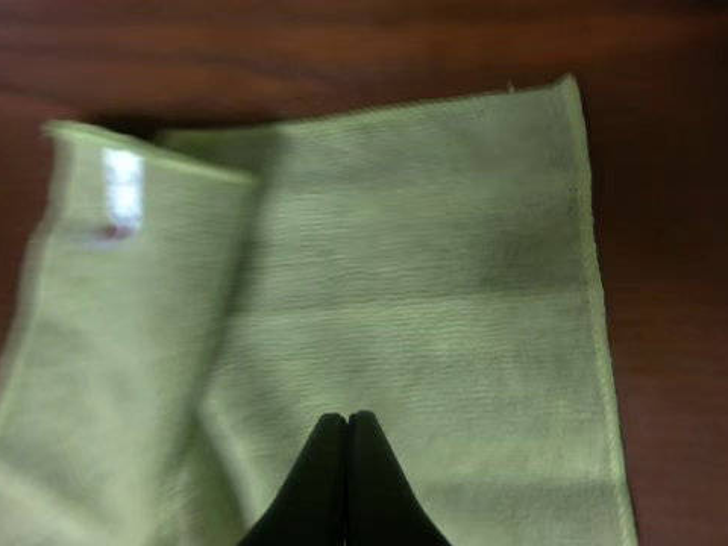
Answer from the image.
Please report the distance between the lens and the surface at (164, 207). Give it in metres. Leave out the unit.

0.171

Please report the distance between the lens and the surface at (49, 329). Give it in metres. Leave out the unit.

0.191

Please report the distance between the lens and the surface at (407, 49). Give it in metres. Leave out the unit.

0.164

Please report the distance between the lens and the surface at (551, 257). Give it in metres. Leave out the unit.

0.157

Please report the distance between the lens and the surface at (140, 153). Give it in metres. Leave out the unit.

0.172

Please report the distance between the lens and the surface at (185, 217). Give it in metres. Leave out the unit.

0.171

